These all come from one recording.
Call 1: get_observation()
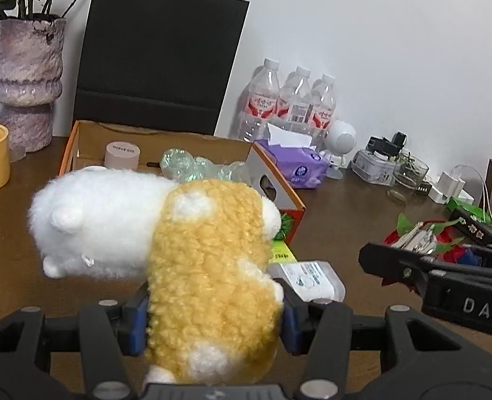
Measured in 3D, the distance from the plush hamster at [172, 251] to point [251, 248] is 3.0 centimetres.
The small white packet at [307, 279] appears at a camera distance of 39.9 centimetres.
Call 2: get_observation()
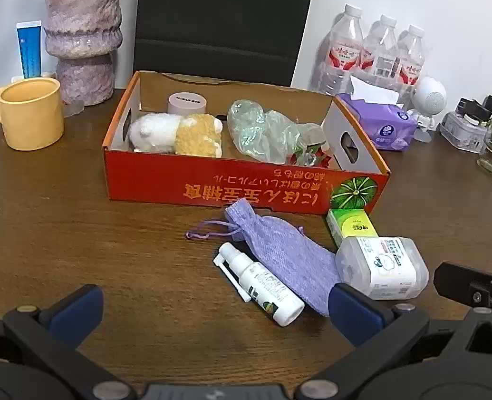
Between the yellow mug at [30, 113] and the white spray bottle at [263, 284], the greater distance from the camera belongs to the yellow mug.
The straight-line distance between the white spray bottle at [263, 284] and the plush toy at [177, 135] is 21.9 centimetres.
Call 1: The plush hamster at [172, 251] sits 12.5 centimetres from the camera.
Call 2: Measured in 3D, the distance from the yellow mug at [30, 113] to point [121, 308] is 29.1 centimetres.
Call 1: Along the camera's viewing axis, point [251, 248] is 13.4 centimetres out.
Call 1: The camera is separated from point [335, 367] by 6.9 centimetres.
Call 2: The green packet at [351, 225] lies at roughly 39.3 centimetres from the camera.
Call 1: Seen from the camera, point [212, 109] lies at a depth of 60.0 centimetres.
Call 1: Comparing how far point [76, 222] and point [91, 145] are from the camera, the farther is point [91, 145].
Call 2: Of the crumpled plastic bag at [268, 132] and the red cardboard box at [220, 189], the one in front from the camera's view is the red cardboard box.
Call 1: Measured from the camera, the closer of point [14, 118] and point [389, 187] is point [14, 118].
